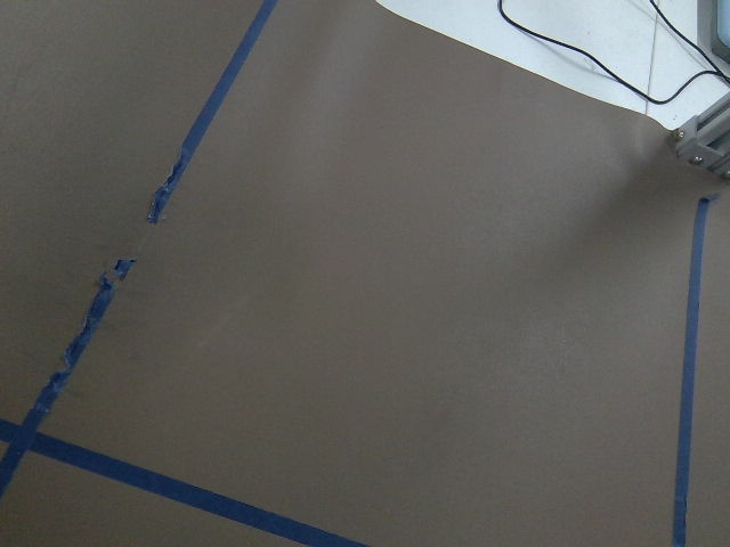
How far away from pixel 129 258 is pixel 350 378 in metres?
0.158

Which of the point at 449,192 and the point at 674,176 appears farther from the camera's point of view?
the point at 674,176

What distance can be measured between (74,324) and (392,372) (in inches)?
7.64

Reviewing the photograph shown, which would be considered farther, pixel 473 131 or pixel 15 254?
pixel 473 131

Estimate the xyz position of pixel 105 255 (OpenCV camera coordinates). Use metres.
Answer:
(-0.161, -0.013, 0.329)

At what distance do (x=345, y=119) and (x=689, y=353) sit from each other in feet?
1.029

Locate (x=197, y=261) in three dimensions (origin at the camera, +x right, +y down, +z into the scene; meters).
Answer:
(-0.107, -0.010, 0.340)

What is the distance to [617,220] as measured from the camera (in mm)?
426

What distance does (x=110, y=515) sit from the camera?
282 millimetres

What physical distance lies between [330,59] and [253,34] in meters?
0.062

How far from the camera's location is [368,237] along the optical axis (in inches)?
14.67

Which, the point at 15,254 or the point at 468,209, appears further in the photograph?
the point at 468,209

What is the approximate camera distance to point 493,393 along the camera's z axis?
35.2cm

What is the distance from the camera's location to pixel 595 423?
360mm

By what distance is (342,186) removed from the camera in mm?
383

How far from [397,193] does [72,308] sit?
22.6 cm

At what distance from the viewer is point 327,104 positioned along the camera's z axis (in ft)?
1.328

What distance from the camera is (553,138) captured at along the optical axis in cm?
44.1

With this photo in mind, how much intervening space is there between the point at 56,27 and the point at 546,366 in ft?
1.385

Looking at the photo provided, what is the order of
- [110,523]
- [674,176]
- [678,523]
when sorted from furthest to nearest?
[674,176], [678,523], [110,523]

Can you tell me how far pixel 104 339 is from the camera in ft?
1.024

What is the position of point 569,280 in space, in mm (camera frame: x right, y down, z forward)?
(152, 3, 396)

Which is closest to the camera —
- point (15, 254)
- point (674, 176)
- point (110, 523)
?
point (110, 523)
